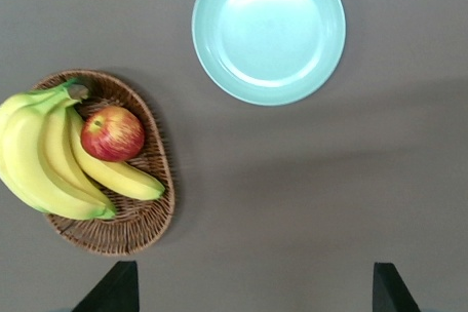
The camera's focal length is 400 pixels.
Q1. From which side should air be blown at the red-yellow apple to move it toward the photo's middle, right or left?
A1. left

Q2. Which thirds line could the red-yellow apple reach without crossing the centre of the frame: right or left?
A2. left

